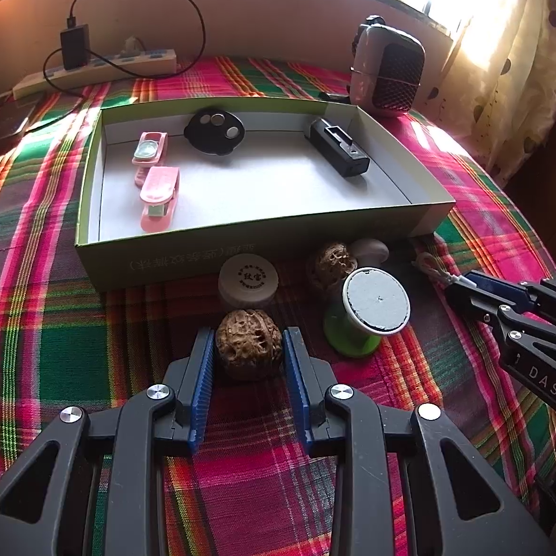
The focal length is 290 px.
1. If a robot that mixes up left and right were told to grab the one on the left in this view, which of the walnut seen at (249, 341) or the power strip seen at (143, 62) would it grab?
the walnut
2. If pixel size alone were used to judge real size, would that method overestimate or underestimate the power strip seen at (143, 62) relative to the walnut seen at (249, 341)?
underestimate
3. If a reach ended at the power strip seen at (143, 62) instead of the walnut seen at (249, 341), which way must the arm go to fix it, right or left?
right
